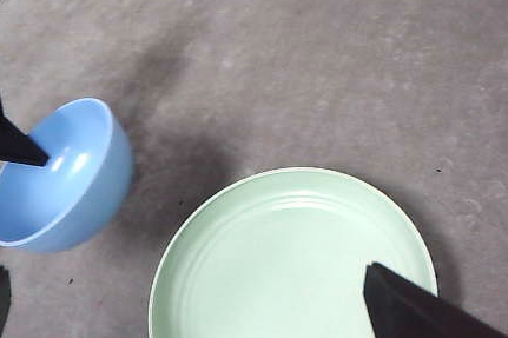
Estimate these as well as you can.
The bowl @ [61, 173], left of the hand or right of it? -> left
the empty plate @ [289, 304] less than 40 centimetres from the end effector fingertips -> yes
What forward advance puts the fingertips level with the bowl? -> 34.4 centimetres
